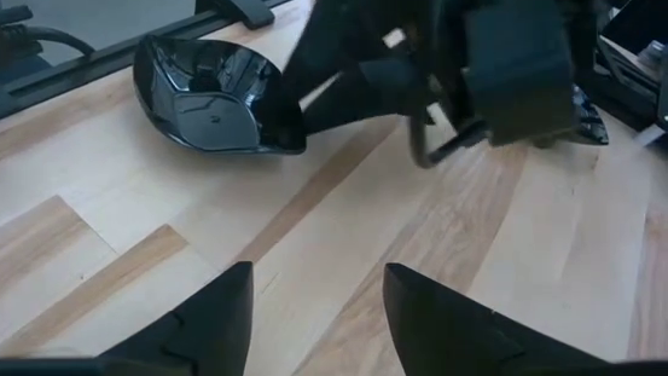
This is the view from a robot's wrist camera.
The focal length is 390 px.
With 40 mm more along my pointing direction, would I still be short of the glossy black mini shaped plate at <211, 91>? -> yep
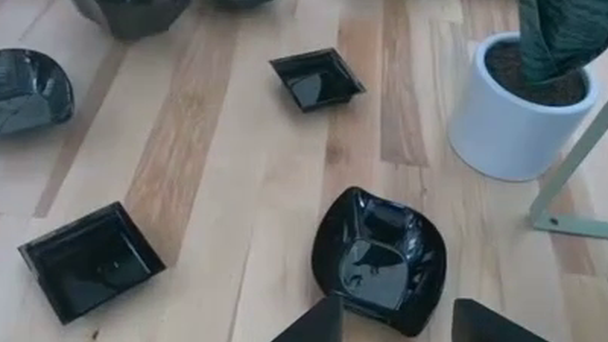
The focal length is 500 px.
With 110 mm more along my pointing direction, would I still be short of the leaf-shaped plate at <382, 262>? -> yep
